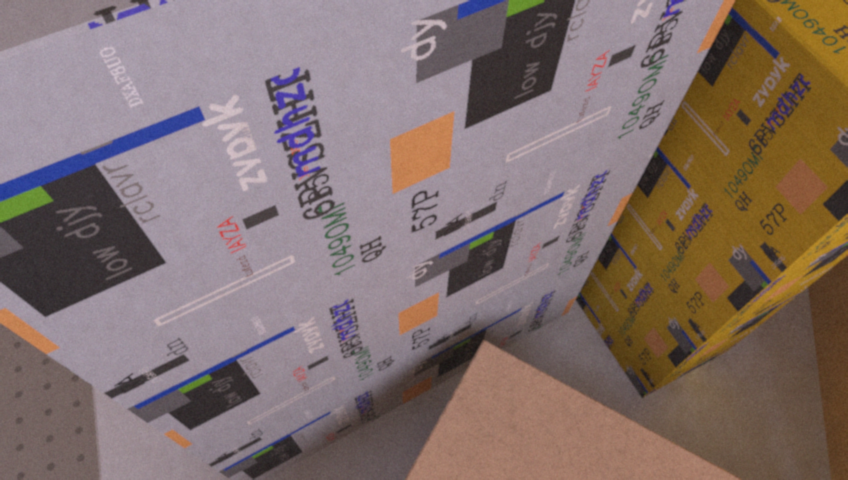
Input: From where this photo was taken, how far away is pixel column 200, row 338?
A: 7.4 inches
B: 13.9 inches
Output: A: 7.4 inches
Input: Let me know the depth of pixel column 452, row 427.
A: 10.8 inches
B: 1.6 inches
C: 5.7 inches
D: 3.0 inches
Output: A: 10.8 inches
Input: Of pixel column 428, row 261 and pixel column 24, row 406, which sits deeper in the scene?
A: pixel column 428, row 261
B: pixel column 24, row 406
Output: B: pixel column 24, row 406
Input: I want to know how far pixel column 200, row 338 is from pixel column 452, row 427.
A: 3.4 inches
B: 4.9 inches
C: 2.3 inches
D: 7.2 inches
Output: B: 4.9 inches
